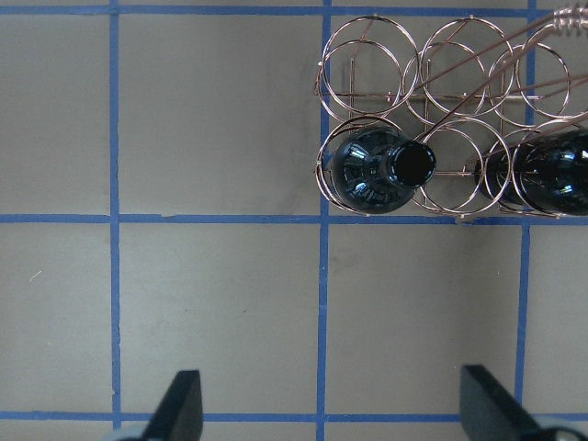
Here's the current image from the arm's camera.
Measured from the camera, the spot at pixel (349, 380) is 20.0 inches away.
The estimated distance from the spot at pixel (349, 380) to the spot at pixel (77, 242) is 14.2 inches.
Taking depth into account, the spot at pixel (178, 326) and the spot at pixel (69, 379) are 5.8 inches apart.
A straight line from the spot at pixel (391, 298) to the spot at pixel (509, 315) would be 5.6 inches long.
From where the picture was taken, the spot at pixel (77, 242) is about 19.6 inches away.
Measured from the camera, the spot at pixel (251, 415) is 20.1 inches away.
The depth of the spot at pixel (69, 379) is 20.0 inches.
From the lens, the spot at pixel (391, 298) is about 19.8 inches away.
